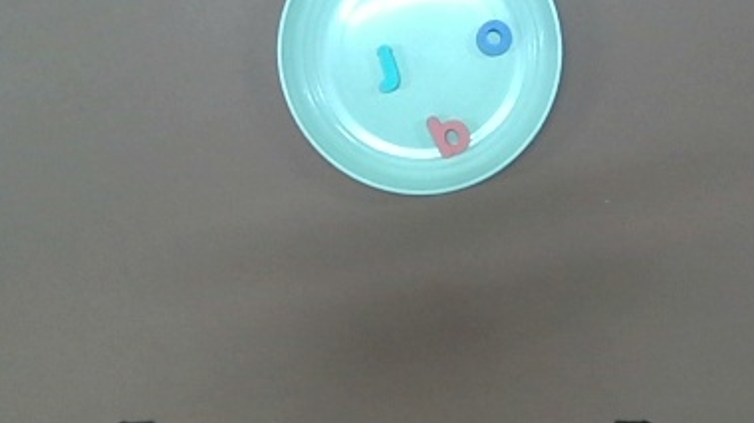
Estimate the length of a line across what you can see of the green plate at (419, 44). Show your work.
True size: about 19.5 cm
Edge pixels: (278, 51), (560, 51)
Size in the image = 560 - 278 = 282 px
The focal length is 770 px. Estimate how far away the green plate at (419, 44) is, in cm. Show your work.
Depth = focal length * true size / size in the image = 770 * 19.5 / 282 = 53.2 cm
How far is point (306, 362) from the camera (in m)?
0.59
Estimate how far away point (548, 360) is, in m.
0.59
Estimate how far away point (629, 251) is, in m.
0.57
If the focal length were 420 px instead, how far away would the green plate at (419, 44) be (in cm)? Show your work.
Depth = focal length * true size / size in the image = 420 * 19.5 / 282 = 29.0 cm
